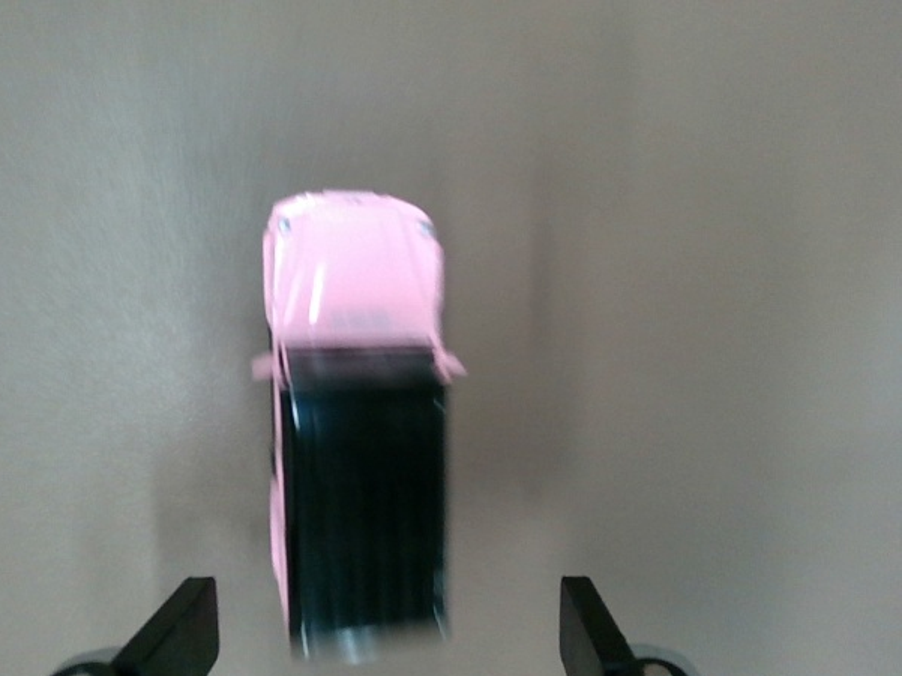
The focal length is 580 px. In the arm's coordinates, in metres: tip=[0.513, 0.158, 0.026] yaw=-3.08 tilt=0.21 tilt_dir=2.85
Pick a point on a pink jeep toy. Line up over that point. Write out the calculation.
Pink jeep toy: pixel (359, 367)
Spot straight below the gripper: (375, 532)
Gap right in the image ≈ -0.008 m
Gap up in the image ≈ 0.067 m
Image right, in the arm's axes = (cos(yaw), sin(yaw)) = (cos(-3.08), sin(-3.08)) = (-0.998, -0.062)
Image up, in the arm's axes = (-sin(yaw), cos(yaw)) = (0.062, -0.998)
Move = gap right × image right + gap up × image up = -0.008 × (-0.998, -0.062) + 0.067 × (0.062, -0.998) = (0.012, -0.066) m
Goal = tip + move = (0.513, 0.158) + (0.012, -0.066) = (0.525, 0.092) m
Length of the move = √(0.012² + (-0.066)²) = 0.067 m
Lined up before moving (within 0.02 m)? 0.067 ≥ 0.02, so no
